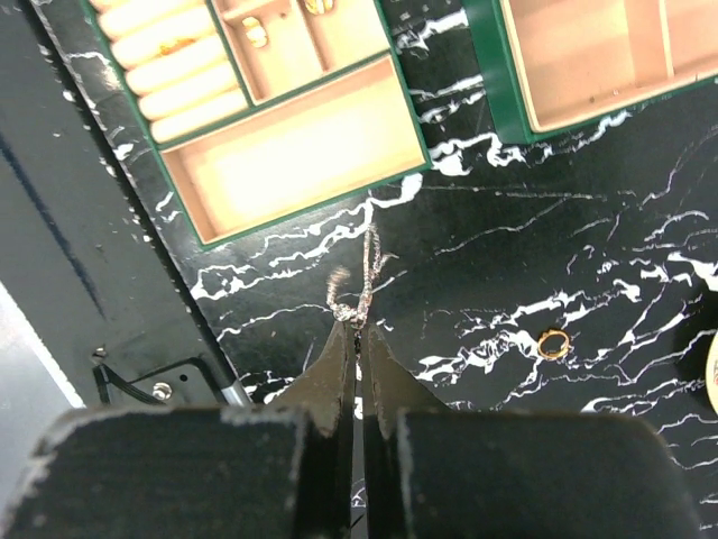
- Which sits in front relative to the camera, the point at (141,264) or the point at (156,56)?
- the point at (156,56)
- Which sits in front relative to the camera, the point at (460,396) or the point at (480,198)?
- the point at (480,198)
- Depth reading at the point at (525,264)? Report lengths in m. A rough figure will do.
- 0.30m
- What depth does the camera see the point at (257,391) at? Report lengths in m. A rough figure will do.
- 0.34m
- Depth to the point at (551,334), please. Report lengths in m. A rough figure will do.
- 0.31m
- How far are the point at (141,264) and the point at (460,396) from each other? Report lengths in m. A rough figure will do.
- 0.25m
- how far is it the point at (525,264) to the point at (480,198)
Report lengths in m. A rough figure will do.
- 0.06m
